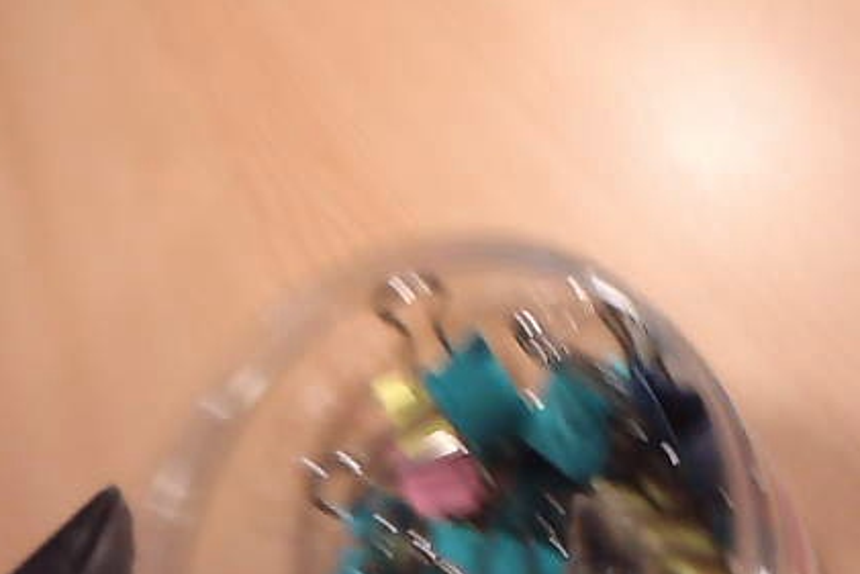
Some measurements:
Does aligning the hand with the clip box at 481,452 involve moving right? Reply YES or NO.
YES

What is the remaining forward travel for the fingers to reach the clip box at 481,452? Reply in plain English.
About 0.065 meters, forward only.

